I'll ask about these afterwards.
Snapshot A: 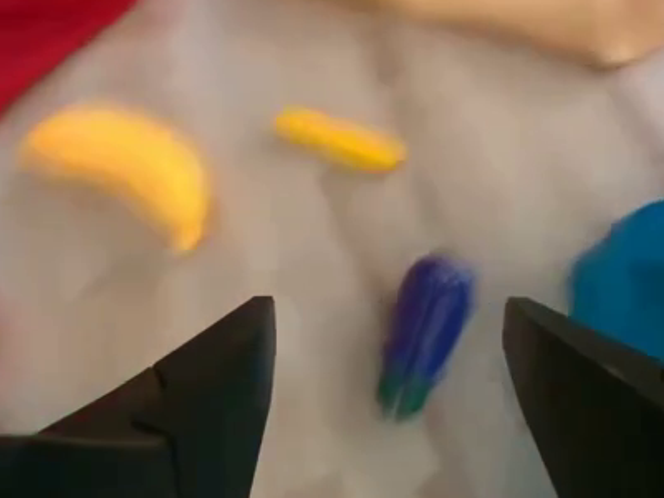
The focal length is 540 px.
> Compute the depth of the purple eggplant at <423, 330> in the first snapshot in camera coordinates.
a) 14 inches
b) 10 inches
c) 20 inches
b)
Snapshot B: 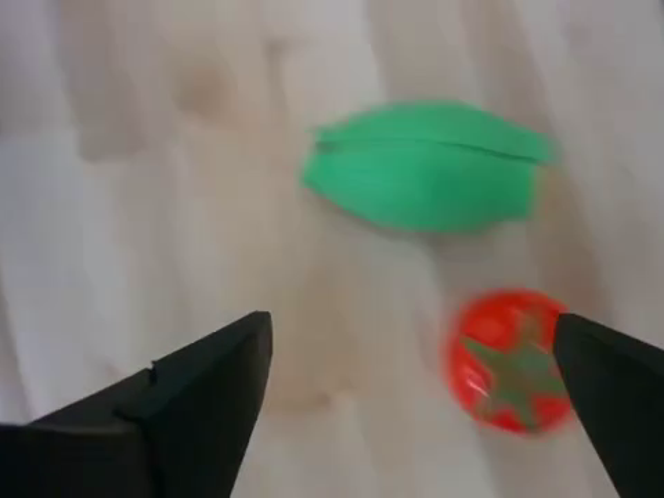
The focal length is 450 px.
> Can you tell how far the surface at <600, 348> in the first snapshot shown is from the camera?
3 inches
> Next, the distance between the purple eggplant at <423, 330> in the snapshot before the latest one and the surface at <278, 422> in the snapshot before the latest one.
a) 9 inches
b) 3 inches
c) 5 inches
b)
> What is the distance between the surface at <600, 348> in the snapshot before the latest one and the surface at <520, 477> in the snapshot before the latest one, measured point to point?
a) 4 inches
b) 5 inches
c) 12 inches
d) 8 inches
d)
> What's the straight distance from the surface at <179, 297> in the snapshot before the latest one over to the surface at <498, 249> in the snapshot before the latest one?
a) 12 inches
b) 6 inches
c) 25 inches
b)
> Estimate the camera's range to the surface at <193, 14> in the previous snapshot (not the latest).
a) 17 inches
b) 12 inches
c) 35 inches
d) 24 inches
b)
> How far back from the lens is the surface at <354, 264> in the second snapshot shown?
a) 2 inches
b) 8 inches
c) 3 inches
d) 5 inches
b)
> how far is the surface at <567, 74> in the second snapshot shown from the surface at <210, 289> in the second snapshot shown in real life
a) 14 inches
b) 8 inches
b)
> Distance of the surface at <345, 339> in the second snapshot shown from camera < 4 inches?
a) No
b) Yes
a)
